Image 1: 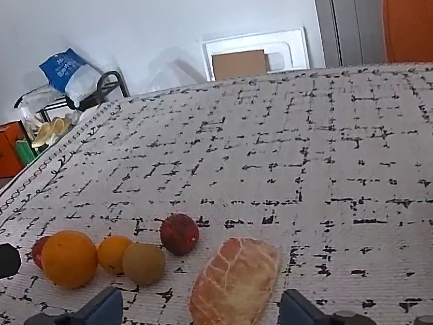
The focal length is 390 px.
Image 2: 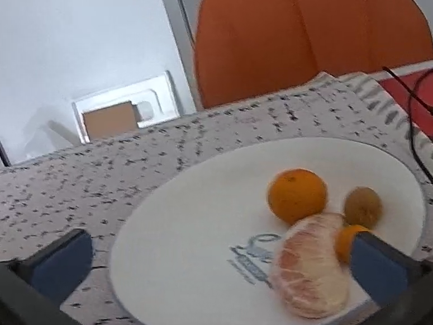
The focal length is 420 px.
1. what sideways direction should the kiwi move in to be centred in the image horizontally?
left
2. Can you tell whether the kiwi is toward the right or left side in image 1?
left
